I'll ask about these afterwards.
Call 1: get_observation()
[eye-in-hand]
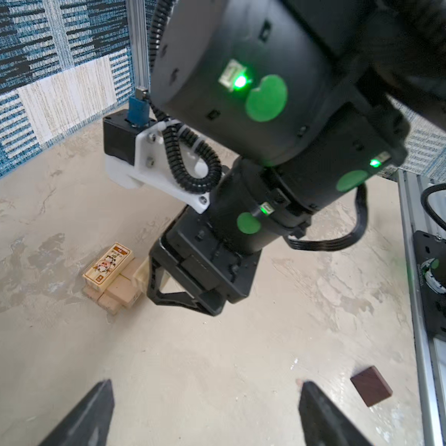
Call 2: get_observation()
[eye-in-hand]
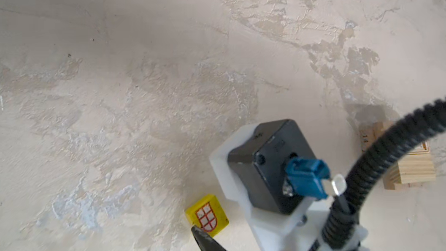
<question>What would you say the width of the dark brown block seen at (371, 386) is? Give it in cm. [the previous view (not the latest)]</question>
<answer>Approx. 3.2 centimeters</answer>
